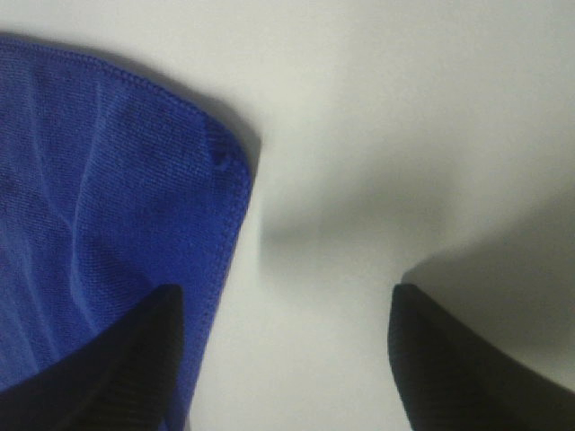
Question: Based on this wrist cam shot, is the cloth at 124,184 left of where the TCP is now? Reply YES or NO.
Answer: YES

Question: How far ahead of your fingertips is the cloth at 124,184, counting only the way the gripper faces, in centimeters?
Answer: Roughly 5.4 centimeters ahead of the tips.

